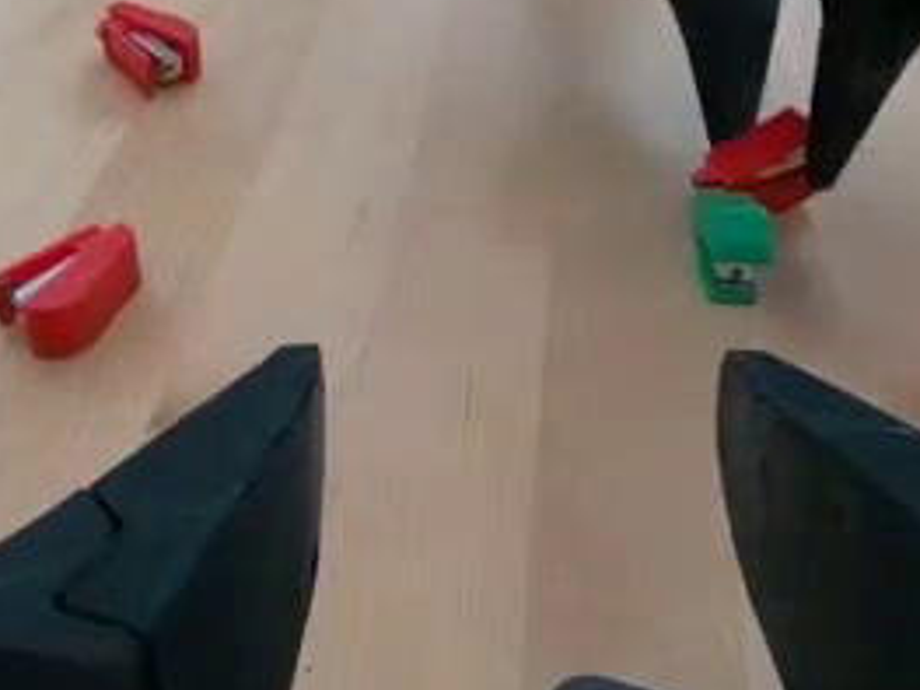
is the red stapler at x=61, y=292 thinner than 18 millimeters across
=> No
